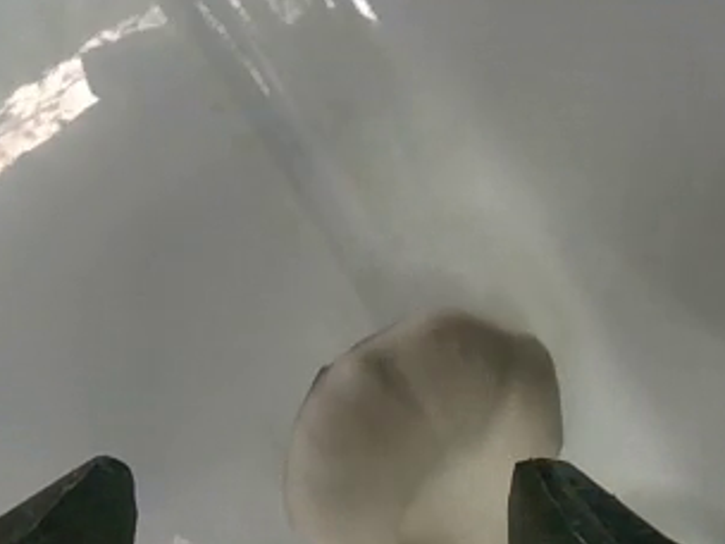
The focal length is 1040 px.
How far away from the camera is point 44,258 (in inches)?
7.78

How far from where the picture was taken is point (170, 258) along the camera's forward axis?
0.202 meters

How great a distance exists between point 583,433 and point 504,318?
3.2cm

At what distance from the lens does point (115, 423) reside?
0.205 metres

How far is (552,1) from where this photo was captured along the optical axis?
206 millimetres

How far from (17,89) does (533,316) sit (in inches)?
4.32

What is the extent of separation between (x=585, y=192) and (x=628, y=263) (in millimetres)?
18

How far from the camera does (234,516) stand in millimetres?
213

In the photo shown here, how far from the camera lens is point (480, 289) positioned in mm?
214

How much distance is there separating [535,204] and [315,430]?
0.067 m

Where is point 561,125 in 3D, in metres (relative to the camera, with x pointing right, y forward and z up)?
(0.040, 0.210, 0.029)

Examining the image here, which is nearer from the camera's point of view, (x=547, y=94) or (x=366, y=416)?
(x=366, y=416)

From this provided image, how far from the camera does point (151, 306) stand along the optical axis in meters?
0.203

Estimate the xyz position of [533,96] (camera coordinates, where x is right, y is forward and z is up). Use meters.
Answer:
(0.034, 0.209, 0.034)

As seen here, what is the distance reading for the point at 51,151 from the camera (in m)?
0.195

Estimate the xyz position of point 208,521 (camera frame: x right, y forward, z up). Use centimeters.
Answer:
(-3.2, 21.2, -5.2)

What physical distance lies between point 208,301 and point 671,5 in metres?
0.110

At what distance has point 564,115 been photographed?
0.210 metres

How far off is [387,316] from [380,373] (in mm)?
28
